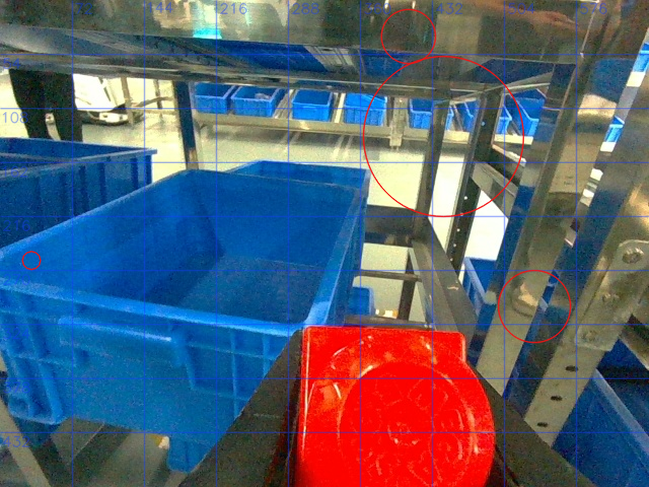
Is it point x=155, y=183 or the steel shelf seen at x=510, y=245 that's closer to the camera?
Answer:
The steel shelf seen at x=510, y=245.
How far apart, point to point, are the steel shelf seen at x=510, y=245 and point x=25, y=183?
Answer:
That's roughly 80.2 cm.
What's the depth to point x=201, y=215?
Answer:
72.7 cm.
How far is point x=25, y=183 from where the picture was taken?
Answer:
Its depth is about 72.8 cm.
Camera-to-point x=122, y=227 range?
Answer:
54.7 cm from the camera.
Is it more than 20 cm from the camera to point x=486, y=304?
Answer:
Yes.
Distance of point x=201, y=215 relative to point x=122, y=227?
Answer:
Roughly 19.0 cm.
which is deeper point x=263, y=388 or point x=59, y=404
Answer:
It's point x=59, y=404.
